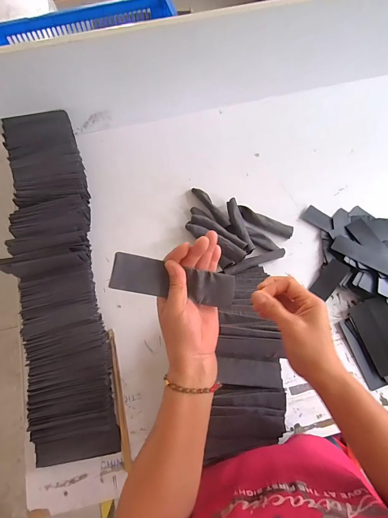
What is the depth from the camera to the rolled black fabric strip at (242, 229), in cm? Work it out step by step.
Edge pixels: (228, 200), (250, 253)
True size across the line of sight ≈ 13.3 cm
Size in the image = √((250 − 228)² + (253 − 200)²) = 57 px
Focal length ≈ 290 px
Depth = focal length × true size ÷ size in the image = 290 × 13.3 ÷ 57 = 67.7 cm
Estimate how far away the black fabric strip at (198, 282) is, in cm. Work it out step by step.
Edge pixels: (112, 270), (234, 293)
True size across the line of sight ≈ 15.0 cm
Size in the image = √((234 − 112)² + (293 − 270)²) = 124 px
Depth = focal length × true size ÷ size in the image = 290 × 15.0 ÷ 124 = 35.1 cm
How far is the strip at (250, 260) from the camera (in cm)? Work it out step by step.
Edge pixels: (224, 272), (285, 250)
True size across the line of sight ≈ 15.0 cm
Size in the image = √((285 − 224)² + (272 − 250)²) = 65 px
Depth = focal length × true size ÷ size in the image = 290 × 15.0 ÷ 65 = 66.9 cm
